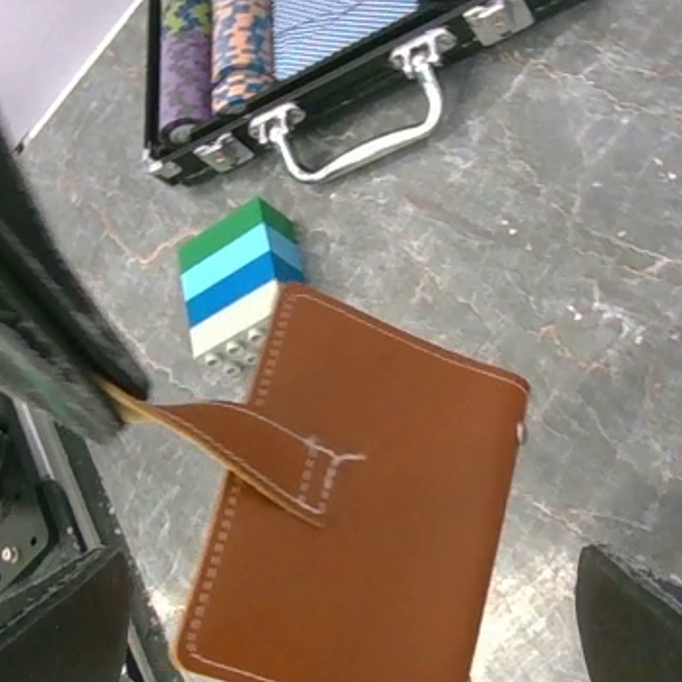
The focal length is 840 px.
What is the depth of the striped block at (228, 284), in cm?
48.0
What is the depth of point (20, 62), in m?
0.702
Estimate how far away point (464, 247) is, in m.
0.431
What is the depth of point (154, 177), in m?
0.582
